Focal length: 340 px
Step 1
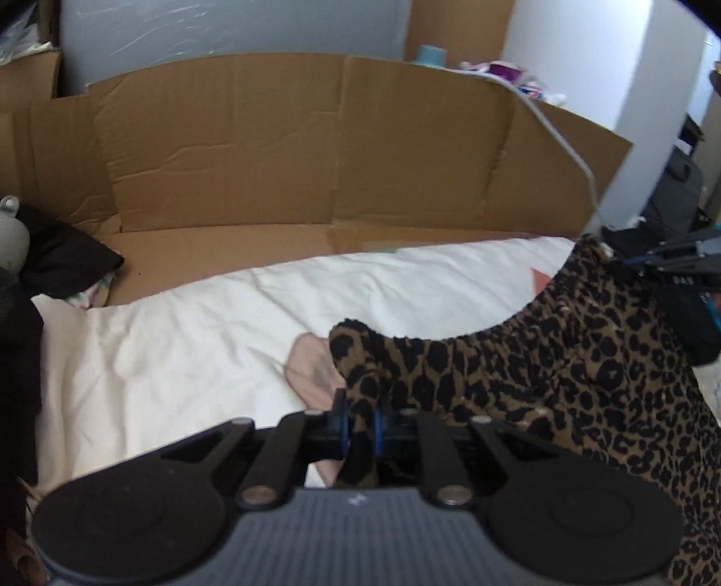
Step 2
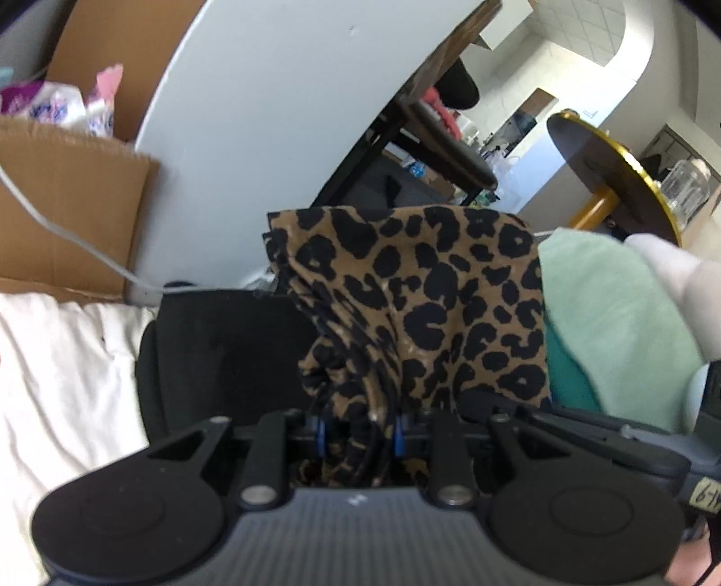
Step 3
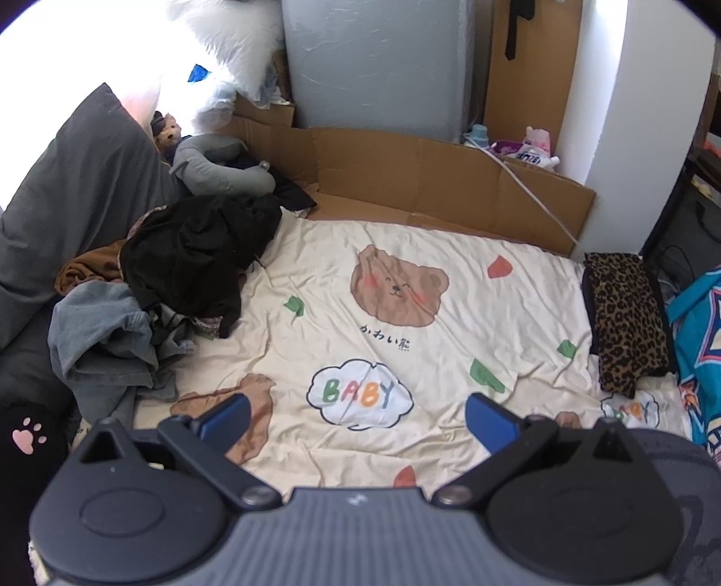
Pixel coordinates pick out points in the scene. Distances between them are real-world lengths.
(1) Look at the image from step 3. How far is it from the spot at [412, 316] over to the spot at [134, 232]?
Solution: 59.3cm
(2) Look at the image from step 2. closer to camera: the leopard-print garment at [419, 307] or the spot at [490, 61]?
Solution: the leopard-print garment at [419, 307]
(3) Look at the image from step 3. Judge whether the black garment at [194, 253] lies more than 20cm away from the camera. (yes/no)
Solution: yes
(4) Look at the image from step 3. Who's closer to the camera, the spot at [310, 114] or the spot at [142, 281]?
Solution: the spot at [142, 281]
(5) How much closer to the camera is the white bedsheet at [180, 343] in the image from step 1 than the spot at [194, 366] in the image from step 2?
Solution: 7.7cm
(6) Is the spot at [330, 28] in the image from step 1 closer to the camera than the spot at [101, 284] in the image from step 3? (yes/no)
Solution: yes
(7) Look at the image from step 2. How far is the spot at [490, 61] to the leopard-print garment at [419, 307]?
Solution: 334.4cm
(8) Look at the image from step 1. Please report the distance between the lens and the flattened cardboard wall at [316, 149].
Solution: 34.2cm
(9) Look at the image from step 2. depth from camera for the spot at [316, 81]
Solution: 26.0cm
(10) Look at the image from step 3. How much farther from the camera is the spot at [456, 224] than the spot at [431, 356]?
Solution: 22.9cm
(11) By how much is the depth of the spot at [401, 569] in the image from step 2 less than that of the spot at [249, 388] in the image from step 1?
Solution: 19.0cm
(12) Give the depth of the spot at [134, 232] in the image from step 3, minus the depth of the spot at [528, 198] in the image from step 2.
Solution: -105.2cm
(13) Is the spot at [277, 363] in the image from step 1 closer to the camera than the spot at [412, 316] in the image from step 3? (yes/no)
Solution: yes
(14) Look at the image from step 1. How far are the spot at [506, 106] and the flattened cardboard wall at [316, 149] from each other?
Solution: 24.1cm
